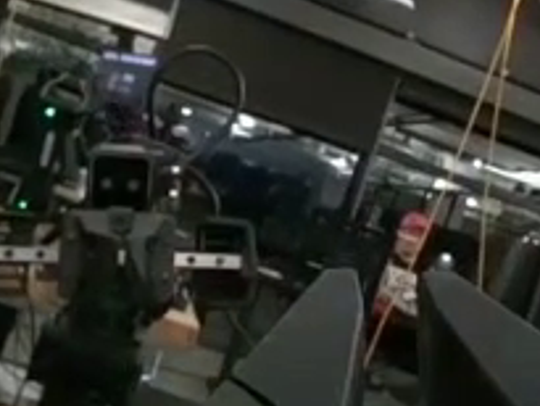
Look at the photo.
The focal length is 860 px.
How far off is pixel (335, 54) from whoever took this picture? (in m) Use a full sentence. The estimated depth of pixel (335, 54) from the camera is 4.21 metres.
distance camera pixel (335, 164)
(in m) Use a full sentence. In camera coordinates, pixel (335, 164) has a depth of 4.07 metres.
What is the depth value of pixel (327, 75)? (in m) Use a full sentence. From the viewpoint of this photo, pixel (327, 75) is 4.20 metres away.
For this image, determine the depth of pixel (383, 77). (in m) Use a full sentence. From the viewpoint of this photo, pixel (383, 77) is 4.25 metres away.
pixel (243, 388) further from lens than pixel (227, 264)
(Y/N) N.
the depth at pixel (61, 241)? (in m) Use a full sentence. Pixel (61, 241) is at a depth of 0.58 metres.
